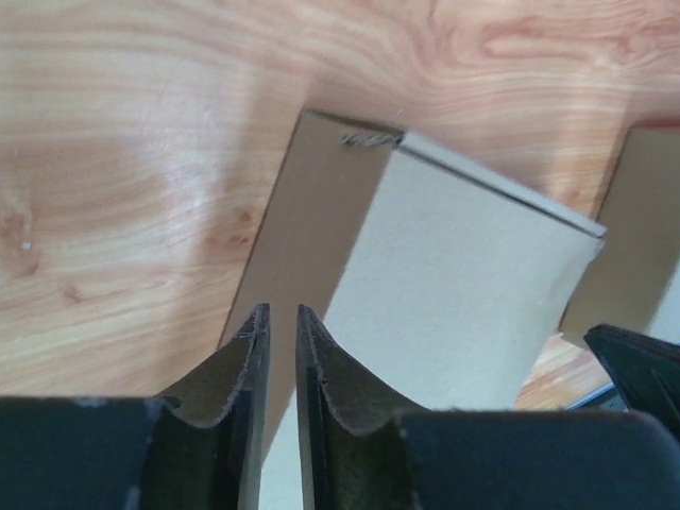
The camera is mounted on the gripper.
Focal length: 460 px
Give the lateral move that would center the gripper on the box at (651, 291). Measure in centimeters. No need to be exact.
28 centimeters to the right.

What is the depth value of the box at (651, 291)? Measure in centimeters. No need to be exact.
35 centimeters.

